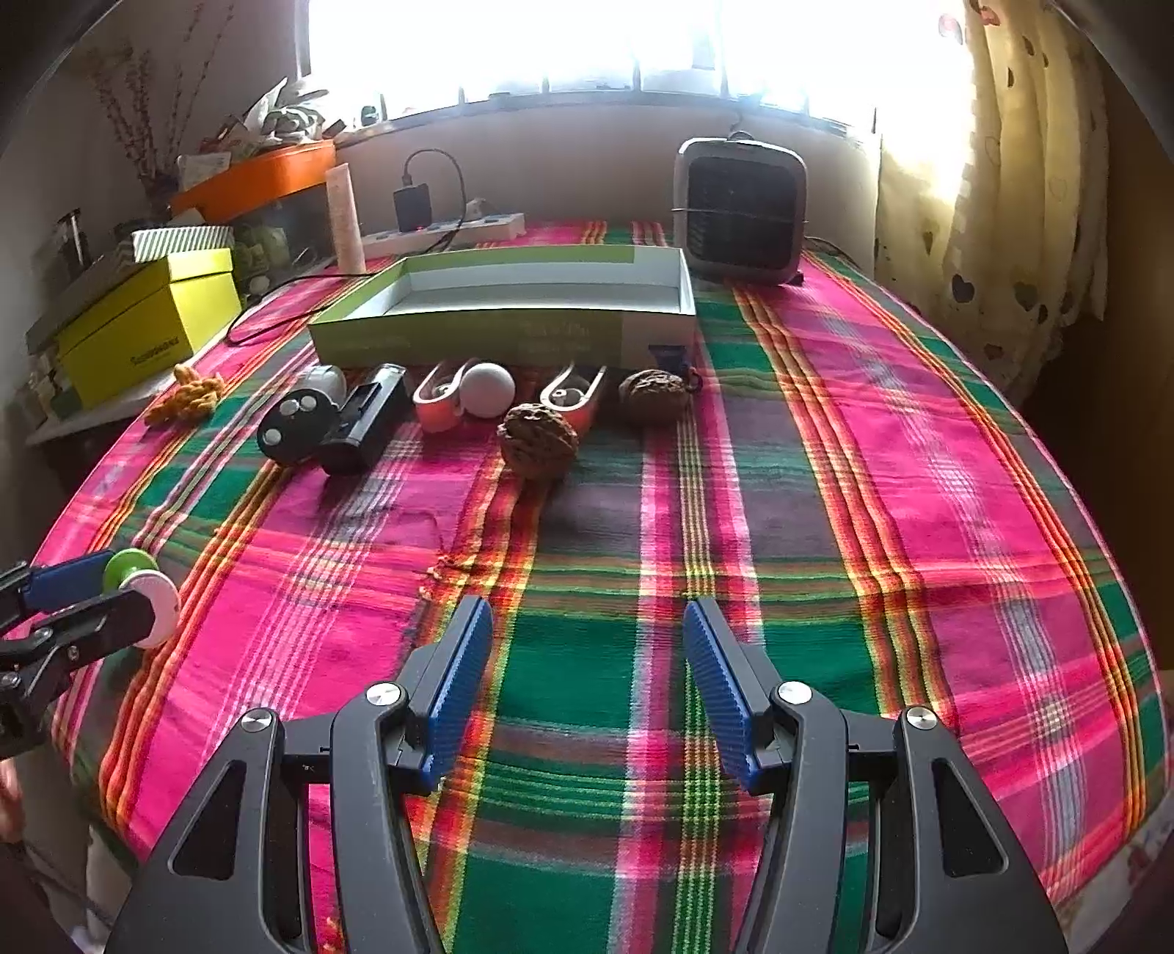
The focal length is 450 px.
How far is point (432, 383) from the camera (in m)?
0.213
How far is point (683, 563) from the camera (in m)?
0.146
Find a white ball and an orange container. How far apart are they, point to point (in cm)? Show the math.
White ball: at (486, 385), depth ≈ 19.9 cm
Orange container: at (279, 173), depth ≈ 40.0 cm
Gap across the image ≈ 54.6 cm
Depth gap = 40.0 − 19.9 = 20.1 cm
Straight-line distance = √(gap across the image² + depth gap²) = √(54.6² + 20.1²) = 58.2 cm
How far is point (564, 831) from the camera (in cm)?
8.7
